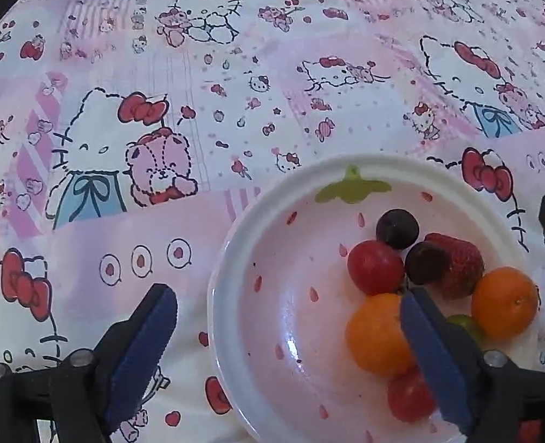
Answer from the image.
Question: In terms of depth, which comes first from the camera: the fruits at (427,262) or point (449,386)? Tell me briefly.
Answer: Should be point (449,386).

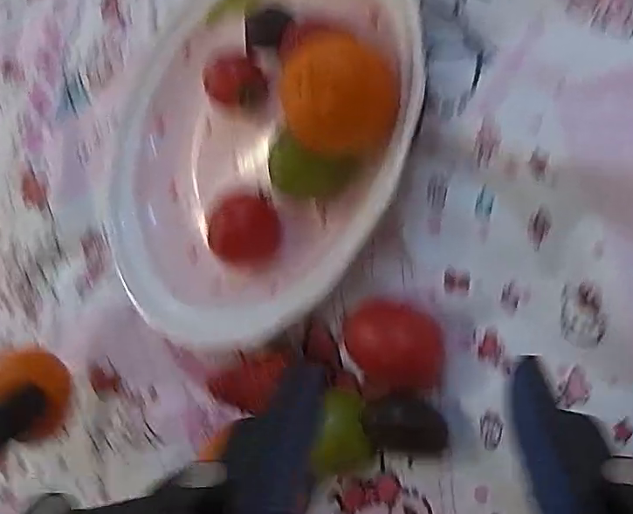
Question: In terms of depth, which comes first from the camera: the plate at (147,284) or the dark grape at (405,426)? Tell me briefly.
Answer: Should be the dark grape.

